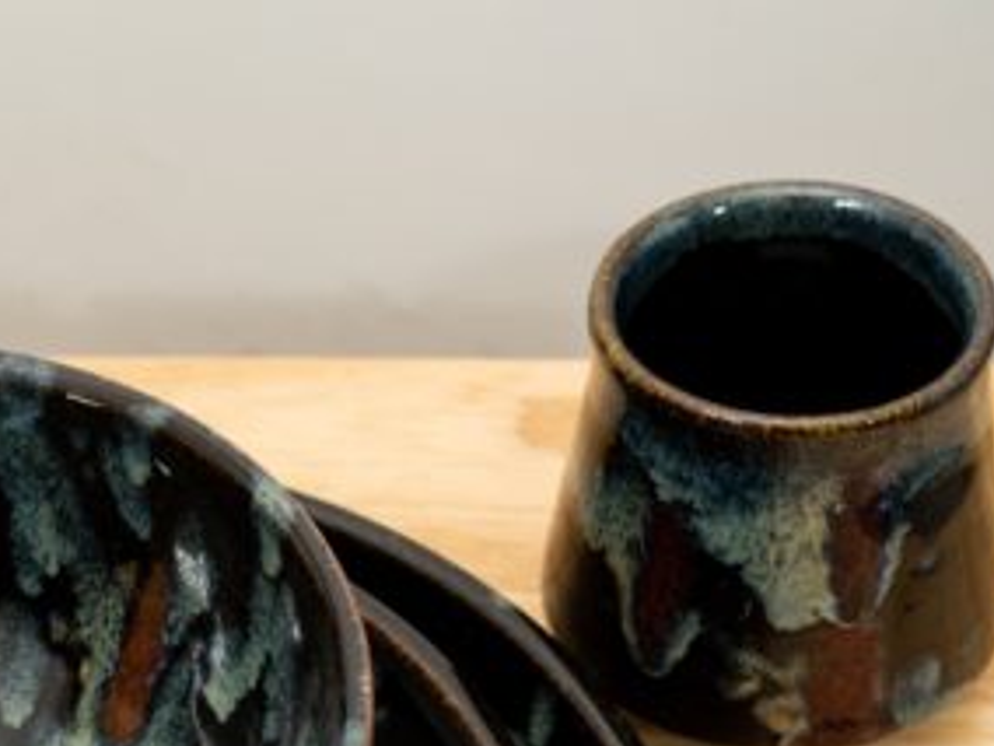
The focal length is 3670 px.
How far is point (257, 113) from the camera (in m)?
0.895
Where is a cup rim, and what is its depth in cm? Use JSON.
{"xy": [789, 197], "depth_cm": 67.7}
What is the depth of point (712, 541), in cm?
65.1
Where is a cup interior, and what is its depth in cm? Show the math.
Pixel: (796, 299)
Edges: (600, 295), (985, 302)
Apparent span = sqrt((985 - 600)**2 + (302 - 295)**2) = 385 px
True span ~ 7.2 cm
Depth = focal length * true span / apparent span = 3670 * 7.2 / 385 = 68.6 cm
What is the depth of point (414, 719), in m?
0.653
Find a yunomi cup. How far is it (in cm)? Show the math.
Pixel: (785, 471)
Edges: (764, 744), (806, 183)
Apparent span = sqrt((806 - 764)**2 + (744 - 183)**2) = 563 px
True span ~ 10.2 cm
Depth = focal length * true span / apparent span = 3670 * 10.2 / 563 = 66.5 cm
